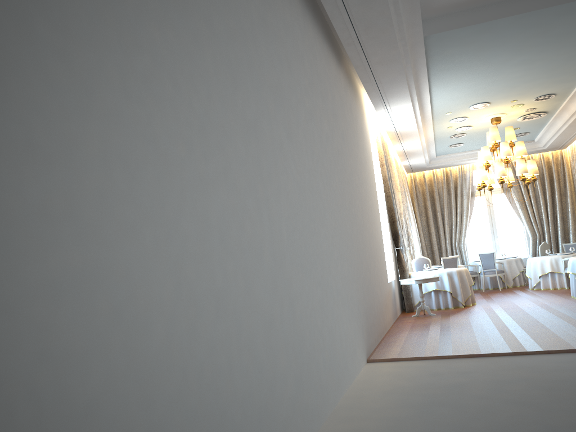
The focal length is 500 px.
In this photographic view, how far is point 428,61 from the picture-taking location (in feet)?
26.5

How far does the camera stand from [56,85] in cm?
163

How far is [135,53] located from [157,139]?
370 millimetres

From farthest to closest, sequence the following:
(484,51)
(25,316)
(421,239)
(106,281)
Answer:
(421,239)
(484,51)
(106,281)
(25,316)

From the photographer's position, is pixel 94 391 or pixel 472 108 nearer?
pixel 94 391

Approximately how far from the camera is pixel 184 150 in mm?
2403

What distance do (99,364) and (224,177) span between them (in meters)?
1.39

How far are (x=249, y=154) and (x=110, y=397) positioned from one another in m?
1.91

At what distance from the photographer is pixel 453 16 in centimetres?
704

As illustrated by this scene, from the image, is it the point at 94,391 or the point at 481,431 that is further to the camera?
the point at 481,431

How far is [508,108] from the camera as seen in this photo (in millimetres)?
11405

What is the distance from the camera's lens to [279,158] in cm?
387

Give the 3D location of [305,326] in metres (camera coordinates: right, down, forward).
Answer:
(0.14, 0.87, 3.94)

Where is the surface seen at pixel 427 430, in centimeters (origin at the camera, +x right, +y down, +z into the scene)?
(102, 156, 365)

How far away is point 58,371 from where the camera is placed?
4.83ft

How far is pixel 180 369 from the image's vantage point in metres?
2.11

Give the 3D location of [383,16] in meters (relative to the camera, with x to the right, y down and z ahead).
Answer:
(1.12, -2.35, 5.88)

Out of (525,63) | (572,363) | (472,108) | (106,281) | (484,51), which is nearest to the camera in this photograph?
(106,281)

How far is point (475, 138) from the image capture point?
14035mm

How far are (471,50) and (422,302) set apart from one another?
497 cm

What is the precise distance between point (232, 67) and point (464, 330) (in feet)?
20.2

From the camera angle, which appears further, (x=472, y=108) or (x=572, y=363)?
(x=472, y=108)

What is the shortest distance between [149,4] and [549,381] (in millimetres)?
4524
